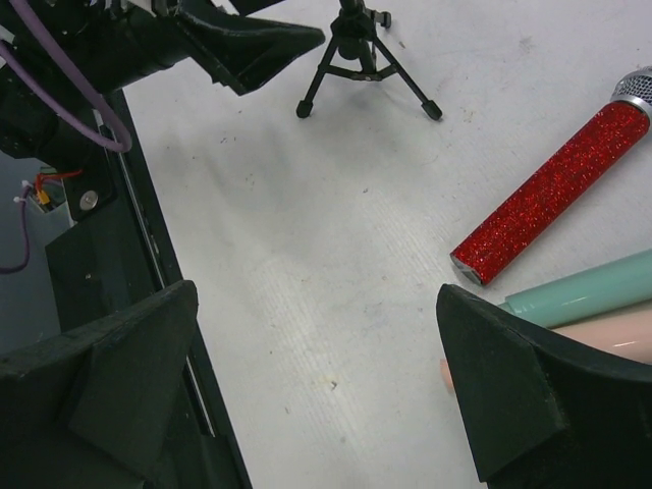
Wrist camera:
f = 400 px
the tripod horizontal side vs hand: Right.
the tripod observed depth: 36.1 cm.
